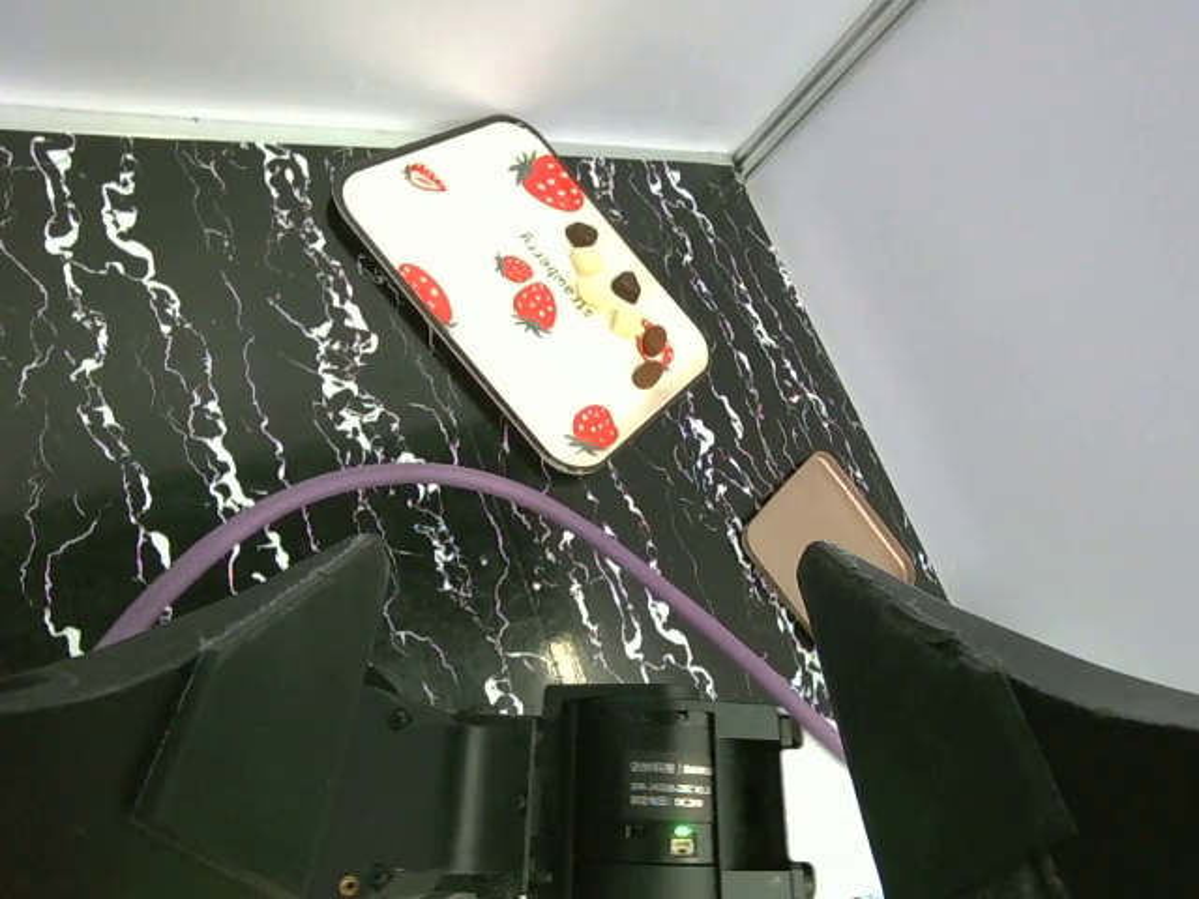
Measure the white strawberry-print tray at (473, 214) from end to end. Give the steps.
Real size ~ 35.2 cm
Opposite edges: (414, 144), (643, 424)
Apparent size = sqrt((643 - 414)**2 + (424 - 144)**2) = 362 px
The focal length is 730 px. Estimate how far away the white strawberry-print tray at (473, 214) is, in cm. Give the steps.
Distance = focal length * real size / apparent size = 730 * 35.2 / 362 = 71.0 cm
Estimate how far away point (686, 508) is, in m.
0.717
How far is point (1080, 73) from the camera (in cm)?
70.5
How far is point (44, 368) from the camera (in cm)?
48.7
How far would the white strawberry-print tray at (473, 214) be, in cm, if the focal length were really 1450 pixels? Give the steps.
Distance = focal length * real size / apparent size = 1450 * 35.2 / 362 = 141.0 cm
